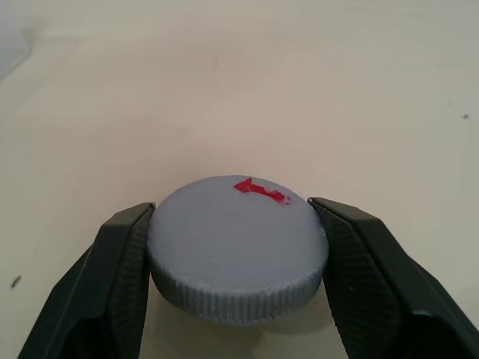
narrower than 0.088 meters, the lid? Answer yes or no.
yes

How far does the camera sit from the lid? Measure in m.
0.080

